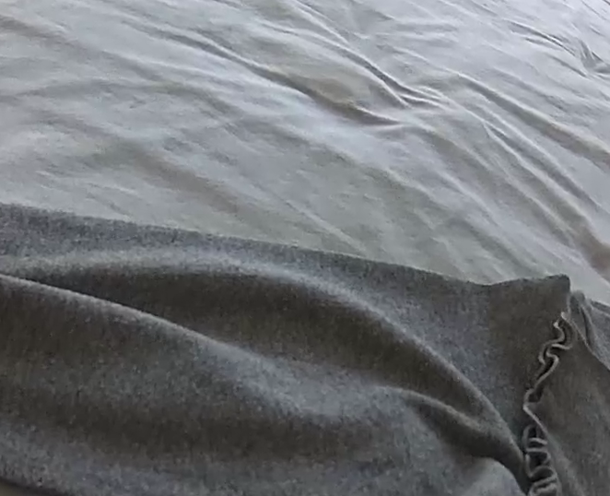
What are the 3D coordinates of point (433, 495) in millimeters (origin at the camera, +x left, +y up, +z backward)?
(-41, -76, -203)

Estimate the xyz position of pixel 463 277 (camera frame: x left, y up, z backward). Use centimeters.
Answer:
(-6.8, -1.1, -29.3)

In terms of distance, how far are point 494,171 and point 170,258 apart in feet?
0.707

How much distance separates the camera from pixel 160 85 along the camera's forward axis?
32.0 cm

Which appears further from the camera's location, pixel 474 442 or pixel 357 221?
pixel 357 221

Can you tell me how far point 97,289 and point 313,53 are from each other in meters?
0.238

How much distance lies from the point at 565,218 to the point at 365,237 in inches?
6.01

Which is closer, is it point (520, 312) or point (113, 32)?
point (520, 312)

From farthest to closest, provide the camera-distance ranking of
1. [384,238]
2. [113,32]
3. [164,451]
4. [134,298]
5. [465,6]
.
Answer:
1. [465,6]
2. [113,32]
3. [384,238]
4. [134,298]
5. [164,451]

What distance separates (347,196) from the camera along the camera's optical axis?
0.304 meters

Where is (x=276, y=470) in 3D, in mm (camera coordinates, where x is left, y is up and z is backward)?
(8, -64, -191)

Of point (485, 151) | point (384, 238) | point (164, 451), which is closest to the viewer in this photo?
point (164, 451)

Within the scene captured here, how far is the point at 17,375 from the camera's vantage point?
7.04 inches

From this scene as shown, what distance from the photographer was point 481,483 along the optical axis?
19.1 centimetres

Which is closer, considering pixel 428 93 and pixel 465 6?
pixel 428 93

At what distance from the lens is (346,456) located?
20.0 centimetres

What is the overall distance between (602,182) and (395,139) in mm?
181

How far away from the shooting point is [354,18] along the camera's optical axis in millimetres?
473

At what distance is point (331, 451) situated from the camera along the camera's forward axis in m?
0.200

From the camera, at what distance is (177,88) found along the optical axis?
32.2 cm

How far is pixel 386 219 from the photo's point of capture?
0.302 meters

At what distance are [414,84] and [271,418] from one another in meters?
0.287
